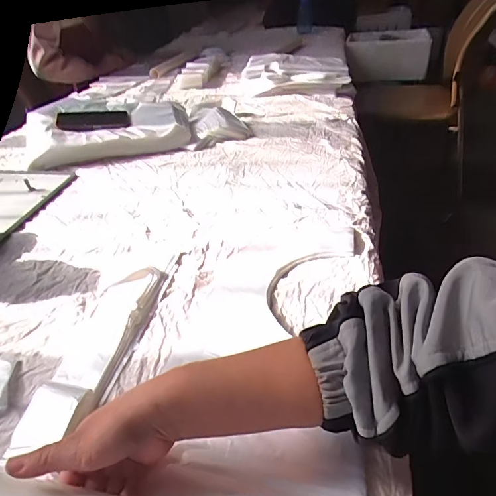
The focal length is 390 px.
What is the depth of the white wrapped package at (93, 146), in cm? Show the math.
Endpoints: (25, 139), (187, 114)
True span: about 39.9 cm
Apparent span = sqrt((187 - 25)^2 + (139 - 114)^2) = 164 px
Distance = focal length * true span / apparent span = 390 * 39.9 / 164 = 94.9 cm
